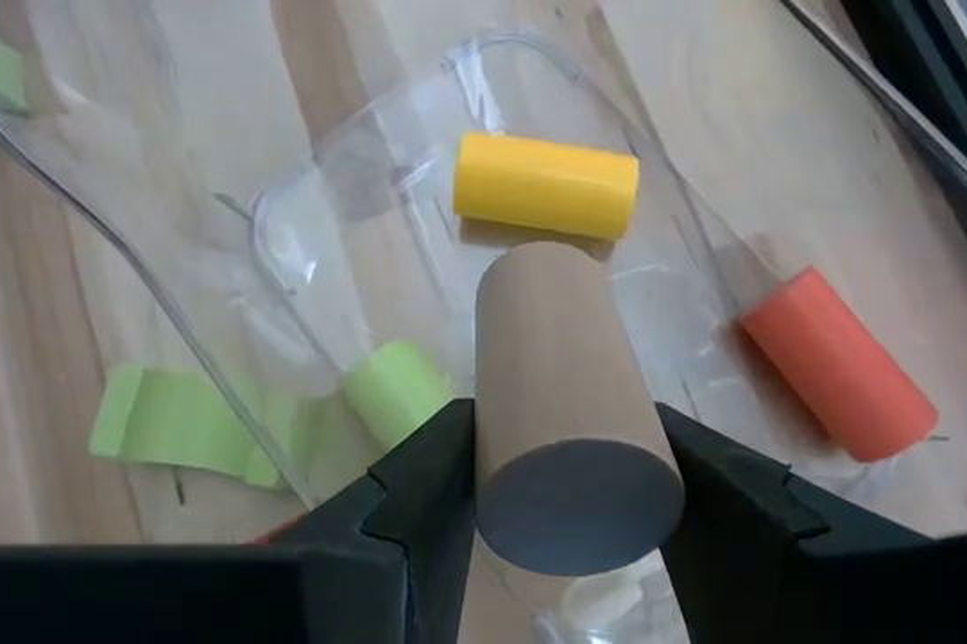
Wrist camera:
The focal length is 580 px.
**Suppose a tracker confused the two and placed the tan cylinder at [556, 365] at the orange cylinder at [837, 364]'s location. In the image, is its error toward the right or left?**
right

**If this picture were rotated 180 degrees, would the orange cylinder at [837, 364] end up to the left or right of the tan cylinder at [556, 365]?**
left

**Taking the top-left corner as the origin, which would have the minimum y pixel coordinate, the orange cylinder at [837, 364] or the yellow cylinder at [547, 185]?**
the yellow cylinder

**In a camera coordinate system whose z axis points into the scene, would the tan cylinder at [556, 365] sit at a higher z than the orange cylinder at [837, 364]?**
no

